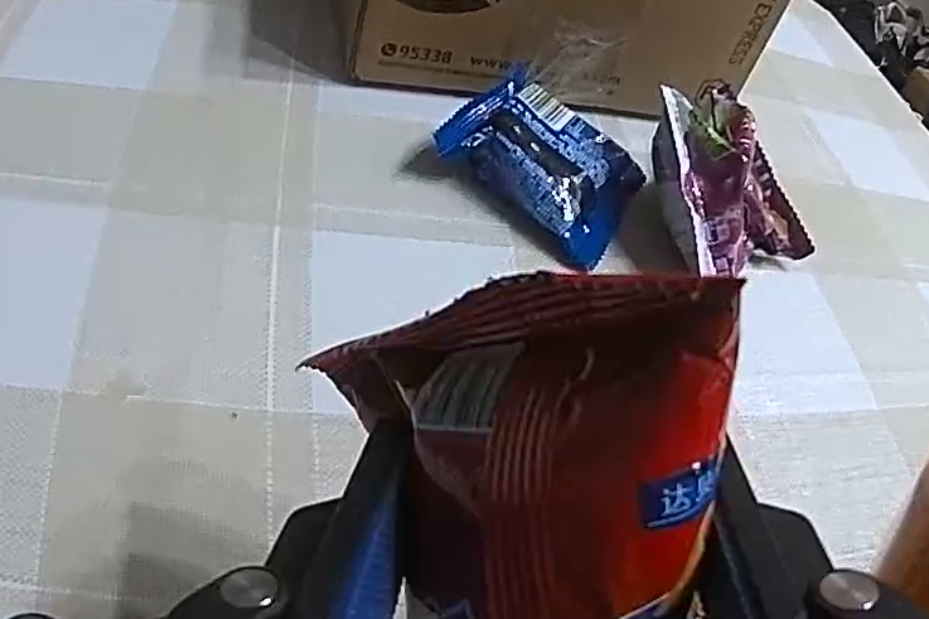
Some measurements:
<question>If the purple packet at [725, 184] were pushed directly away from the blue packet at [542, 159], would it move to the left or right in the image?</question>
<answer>Right</answer>
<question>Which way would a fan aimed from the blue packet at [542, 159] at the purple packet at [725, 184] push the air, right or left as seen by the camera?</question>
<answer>Right</answer>
